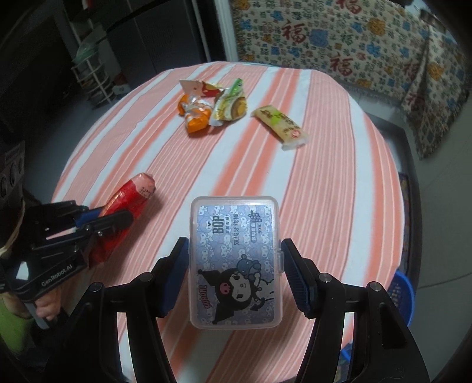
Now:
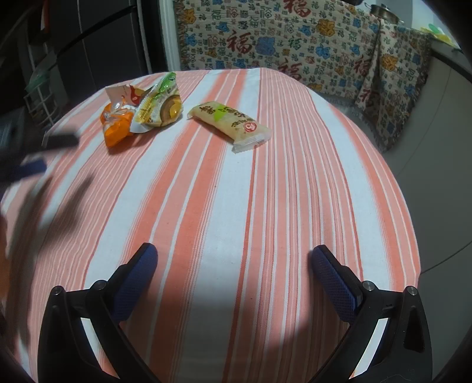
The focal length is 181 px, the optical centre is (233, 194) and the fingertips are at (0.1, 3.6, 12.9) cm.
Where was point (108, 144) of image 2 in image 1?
[189, 131]
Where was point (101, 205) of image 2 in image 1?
[187, 177]
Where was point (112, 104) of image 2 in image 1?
[188, 96]
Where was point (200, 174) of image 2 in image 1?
[259, 164]
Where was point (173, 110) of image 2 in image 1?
[240, 109]
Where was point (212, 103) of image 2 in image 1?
[270, 107]
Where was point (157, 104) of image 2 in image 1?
[229, 105]
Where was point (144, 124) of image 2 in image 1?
[219, 120]
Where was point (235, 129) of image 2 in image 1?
[285, 134]
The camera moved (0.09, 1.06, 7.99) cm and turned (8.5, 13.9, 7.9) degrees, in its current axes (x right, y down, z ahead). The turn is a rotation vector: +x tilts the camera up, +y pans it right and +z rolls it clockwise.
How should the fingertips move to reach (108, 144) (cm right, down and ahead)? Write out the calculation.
In image 1: (189, 131)
Lens distortion: too large to triangulate
Estimated depth ≈ 15.5 cm
Right of the camera ≈ -13.5 cm
Down from the camera ≈ -5.4 cm
Offset = (right, down, depth) − fingertips = (-13.5, -5.4, 15.5) − (0.1, 3.6, 12.9) = (-13.6, -9.0, 2.6) cm
Between the fingers? no
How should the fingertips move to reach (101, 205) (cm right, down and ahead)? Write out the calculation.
In image 1: (187, 177)
Lens distortion: too large to triangulate
Estimated depth ≈ 12.7 cm
Right of the camera ≈ -11.6 cm
Down from the camera ≈ 1.0 cm
Offset = (right, down, depth) − fingertips = (-11.6, 1.0, 12.7) − (0.1, 3.6, 12.9) = (-11.7, -2.6, -0.2) cm
Between the fingers? no
